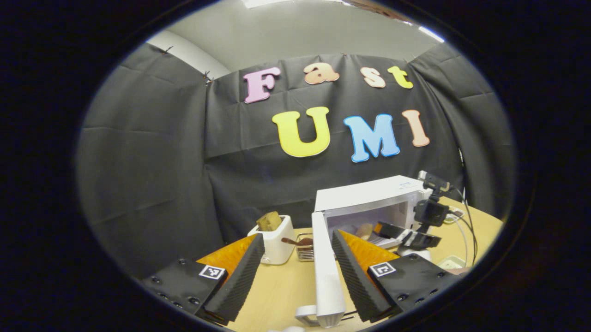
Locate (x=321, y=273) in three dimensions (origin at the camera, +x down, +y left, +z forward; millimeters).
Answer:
(172, -38, 159)

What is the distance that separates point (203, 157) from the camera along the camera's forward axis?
0.80 meters

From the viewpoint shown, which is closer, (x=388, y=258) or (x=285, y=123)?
(x=388, y=258)

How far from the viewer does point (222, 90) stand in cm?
91.9

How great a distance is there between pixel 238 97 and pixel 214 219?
3.150 ft

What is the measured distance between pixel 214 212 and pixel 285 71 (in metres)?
1.24

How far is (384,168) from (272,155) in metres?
0.69

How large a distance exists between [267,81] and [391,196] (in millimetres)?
1109

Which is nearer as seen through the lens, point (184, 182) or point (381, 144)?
point (184, 182)

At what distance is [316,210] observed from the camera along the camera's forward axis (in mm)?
425

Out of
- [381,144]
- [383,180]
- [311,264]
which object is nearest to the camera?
[311,264]

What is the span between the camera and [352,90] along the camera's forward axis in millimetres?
845

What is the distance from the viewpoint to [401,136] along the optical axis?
0.79 meters

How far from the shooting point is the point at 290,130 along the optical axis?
33.63 inches

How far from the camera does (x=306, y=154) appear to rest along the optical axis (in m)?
0.84

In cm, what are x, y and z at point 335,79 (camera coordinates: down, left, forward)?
(-73.0, -29.6, 85.9)

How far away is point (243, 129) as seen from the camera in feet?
2.84

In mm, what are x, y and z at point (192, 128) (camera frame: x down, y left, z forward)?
(-288, 652, 740)

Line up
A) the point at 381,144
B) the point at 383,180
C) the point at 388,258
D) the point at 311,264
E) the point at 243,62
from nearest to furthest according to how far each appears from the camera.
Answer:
the point at 388,258
the point at 311,264
the point at 383,180
the point at 381,144
the point at 243,62

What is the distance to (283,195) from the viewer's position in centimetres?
82.7

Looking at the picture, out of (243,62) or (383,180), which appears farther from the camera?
(243,62)

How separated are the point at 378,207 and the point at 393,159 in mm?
590

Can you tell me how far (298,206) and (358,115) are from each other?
29.36 inches
